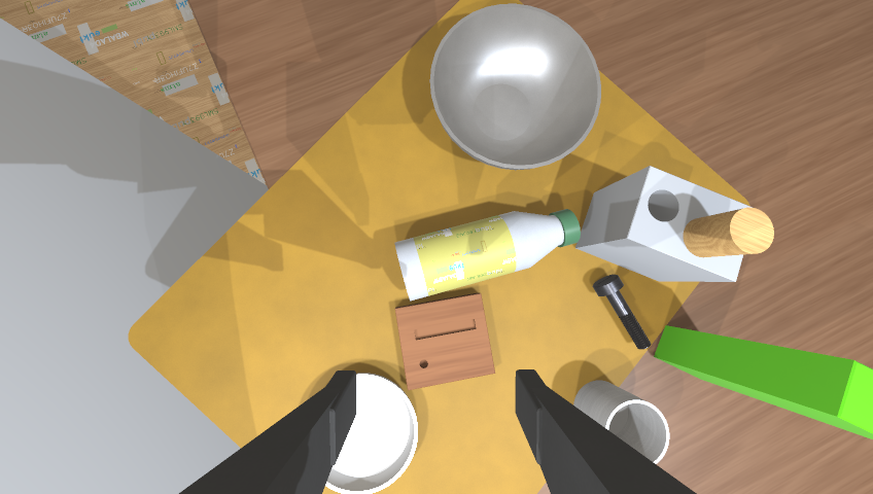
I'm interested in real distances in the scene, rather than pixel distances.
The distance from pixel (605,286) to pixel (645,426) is 4 inches.
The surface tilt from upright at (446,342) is 90 degrees.
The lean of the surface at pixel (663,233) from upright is 90 degrees.
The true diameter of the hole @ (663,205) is 1 inch.
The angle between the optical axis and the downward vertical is 7 degrees.
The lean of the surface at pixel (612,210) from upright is 0 degrees.
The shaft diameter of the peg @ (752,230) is 1 inch.
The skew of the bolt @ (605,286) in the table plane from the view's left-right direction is 60 degrees.
